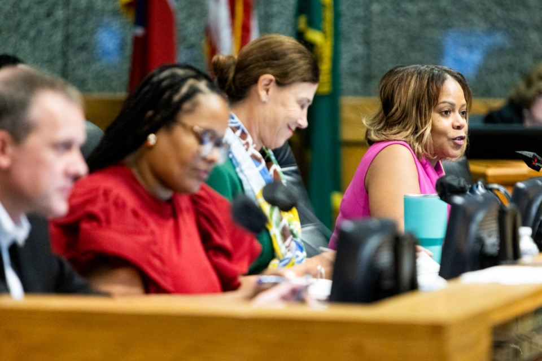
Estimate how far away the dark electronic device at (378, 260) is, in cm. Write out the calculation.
Edge pixels: (334, 262), (416, 261)
Real size ≈ 12.1 cm
Size in pixels = √((416 - 334)² + (262 - 261)²) = 82 px
Focal length ≈ 3170 px
Distance = focal length × real size / size in pixels = 3170 × 12.1 / 82 = 467.8 cm
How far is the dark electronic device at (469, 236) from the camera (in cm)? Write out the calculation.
Edge pixels: (466, 194), (457, 276)
Real size ≈ 12.7 cm
Size in pixels = √((466 - 457)² + (276 - 194)²) = 82 px
Distance = focal length × real size / size in pixels = 3170 × 12.7 / 82 = 491.0 cm
